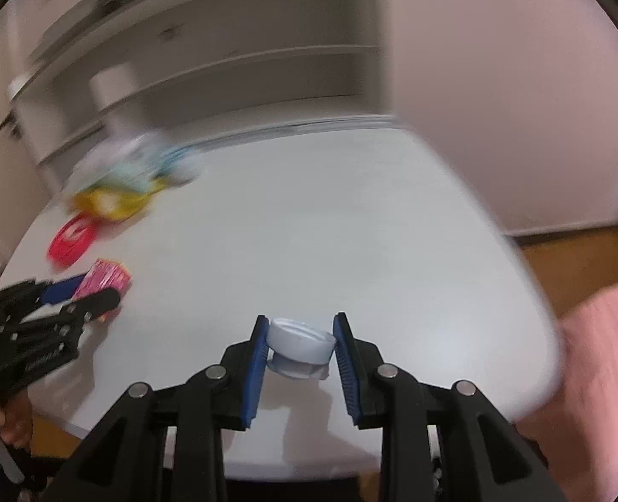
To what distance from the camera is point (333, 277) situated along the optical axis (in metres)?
0.177

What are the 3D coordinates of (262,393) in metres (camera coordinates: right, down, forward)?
(-0.026, 0.079, 0.127)

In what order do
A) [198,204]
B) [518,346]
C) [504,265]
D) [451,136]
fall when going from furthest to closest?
[451,136], [198,204], [504,265], [518,346]

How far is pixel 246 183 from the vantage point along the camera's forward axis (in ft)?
0.881

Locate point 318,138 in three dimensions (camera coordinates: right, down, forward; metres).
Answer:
(0.013, -0.153, 0.331)

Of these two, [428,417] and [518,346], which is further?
[518,346]

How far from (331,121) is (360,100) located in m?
0.145

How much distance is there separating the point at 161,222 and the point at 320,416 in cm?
23.5

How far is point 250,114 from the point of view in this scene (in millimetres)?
442

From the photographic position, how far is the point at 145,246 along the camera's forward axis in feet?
0.719

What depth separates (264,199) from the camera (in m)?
0.245

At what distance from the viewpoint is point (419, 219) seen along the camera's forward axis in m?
0.208

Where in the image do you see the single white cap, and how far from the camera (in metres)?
(300, 346), 0.098 metres

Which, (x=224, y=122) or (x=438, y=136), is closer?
(x=224, y=122)

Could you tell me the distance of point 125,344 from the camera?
150mm

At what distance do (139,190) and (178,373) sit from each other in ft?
0.671

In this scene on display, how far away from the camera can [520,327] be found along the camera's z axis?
130 mm

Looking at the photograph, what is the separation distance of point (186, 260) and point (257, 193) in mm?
98
